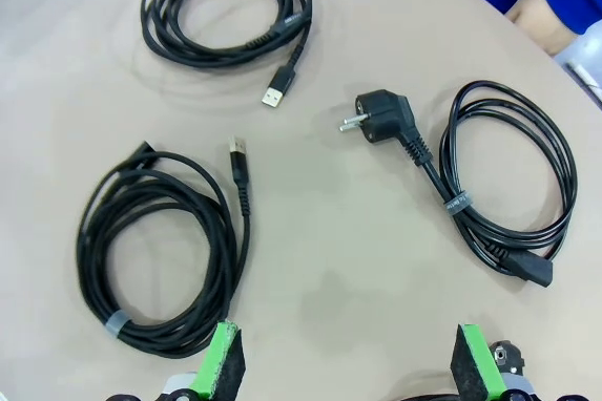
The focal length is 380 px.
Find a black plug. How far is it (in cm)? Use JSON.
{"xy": [383, 118], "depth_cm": 26.1}
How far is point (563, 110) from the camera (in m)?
0.326
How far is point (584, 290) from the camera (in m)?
0.304
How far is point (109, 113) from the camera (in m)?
0.260
